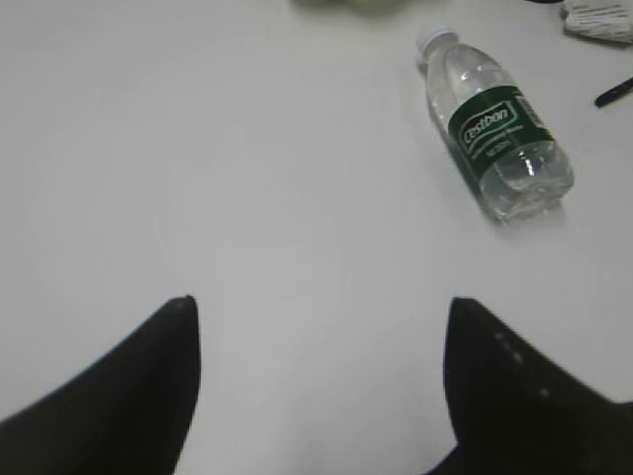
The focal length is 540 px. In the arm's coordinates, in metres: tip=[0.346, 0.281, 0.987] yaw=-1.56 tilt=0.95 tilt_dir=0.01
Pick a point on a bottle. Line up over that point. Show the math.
Bottle: pixel (512, 156)
Where the gripper would land: (315, 467)
Error right in the image ≈ 0.132 m
Error up in the image ≈ 0.184 m
Image right, in the arm's axes = (cos(yaw), sin(yaw)) = (cos(-1.56), sin(-1.56)) = (0.011, -1.000)
Image up, in the arm's axes = (-sin(yaw), cos(yaw)) = (1.000, 0.011)
Move = error right × image right + error up × image up = 0.132 × (0.011, -1.000) + 0.184 × (1.000, 0.011) = (0.185, -0.130) m
Goal = tip + move = (0.346, 0.281) + (0.185, -0.130) = (0.531, 0.151) m
Length of the move = √(0.185² + (-0.130)²) = 0.226 m
Lined up before moving (within 0.02 m)? 0.226 ≥ 0.02, so no
